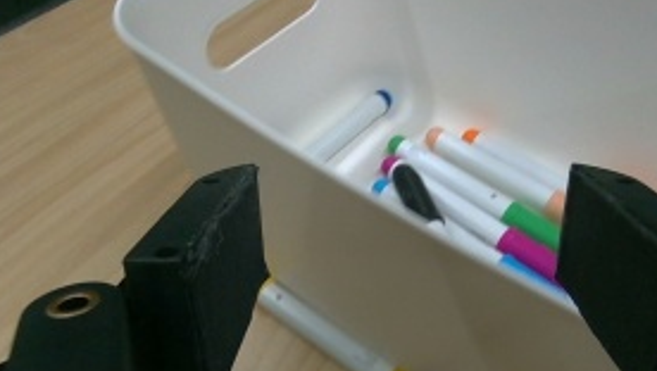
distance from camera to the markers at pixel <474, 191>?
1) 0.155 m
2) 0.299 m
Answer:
2
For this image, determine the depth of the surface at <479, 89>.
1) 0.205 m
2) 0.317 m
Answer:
2
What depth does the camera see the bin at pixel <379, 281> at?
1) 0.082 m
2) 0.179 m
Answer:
2
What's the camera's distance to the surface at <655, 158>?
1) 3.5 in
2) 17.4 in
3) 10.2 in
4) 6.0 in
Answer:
3
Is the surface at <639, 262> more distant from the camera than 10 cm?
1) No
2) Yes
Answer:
1
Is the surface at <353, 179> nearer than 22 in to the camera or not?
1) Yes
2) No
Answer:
1
